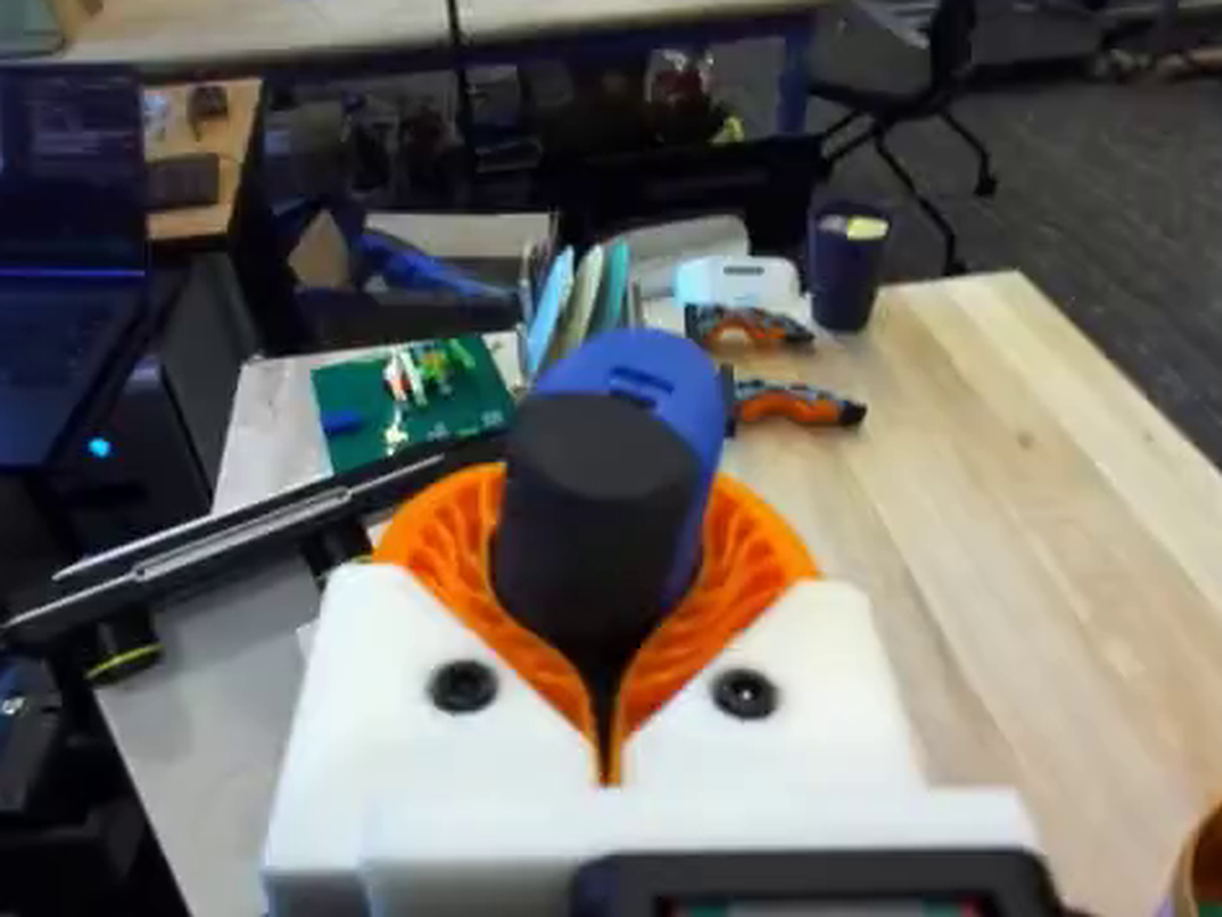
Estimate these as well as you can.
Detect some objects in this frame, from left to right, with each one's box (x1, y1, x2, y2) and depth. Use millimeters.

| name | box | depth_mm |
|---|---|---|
| green mat | [313, 336, 514, 473] | 803 |
| orange and black clamp | [685, 305, 814, 349] | 851 |
| orange and black clamp | [731, 380, 868, 429] | 773 |
| dark blue cup | [809, 201, 889, 331] | 826 |

